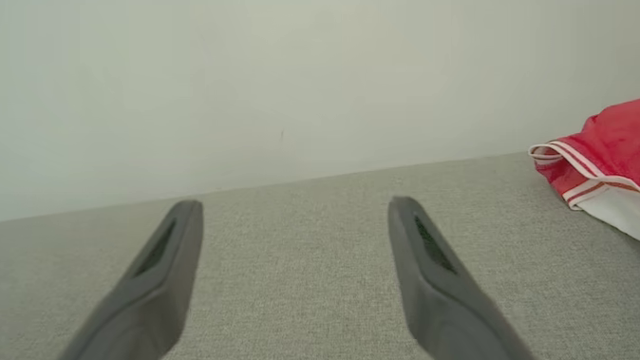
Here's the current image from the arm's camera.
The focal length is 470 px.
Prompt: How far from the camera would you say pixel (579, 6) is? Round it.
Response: 55 centimetres

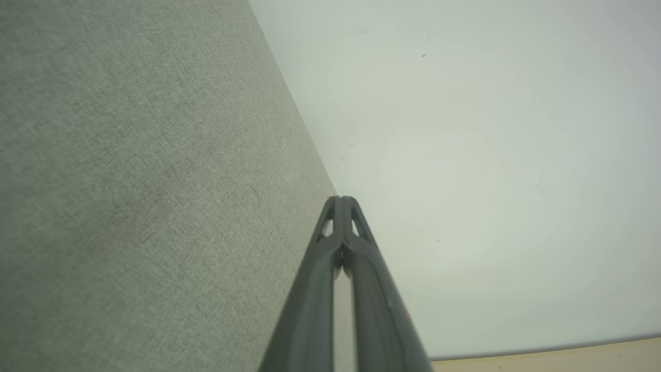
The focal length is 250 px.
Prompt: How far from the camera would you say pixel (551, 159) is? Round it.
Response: 61 centimetres

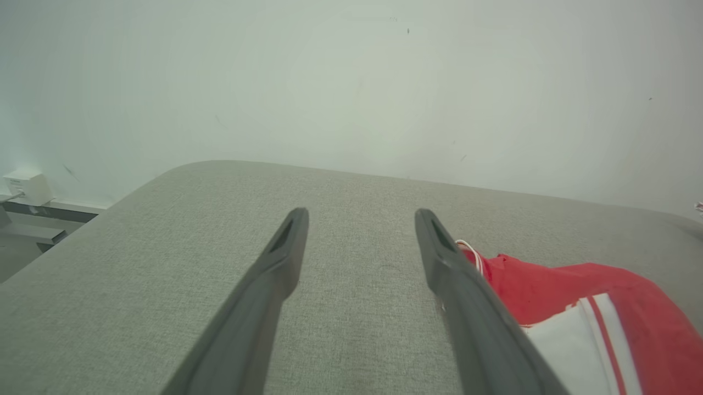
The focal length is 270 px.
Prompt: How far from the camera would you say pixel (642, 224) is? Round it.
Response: 42 centimetres

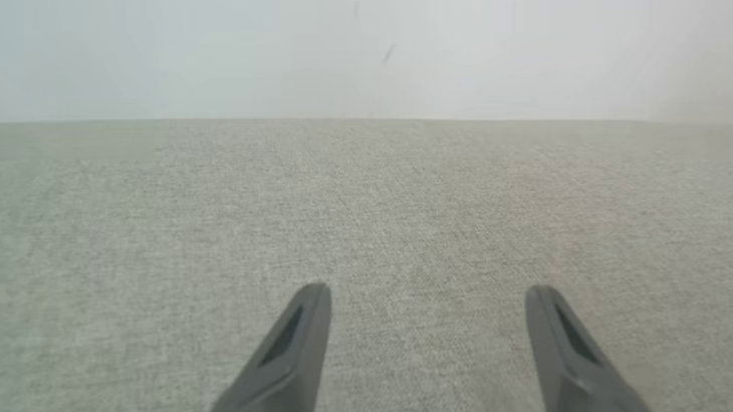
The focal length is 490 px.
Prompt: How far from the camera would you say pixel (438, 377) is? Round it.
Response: 11 centimetres

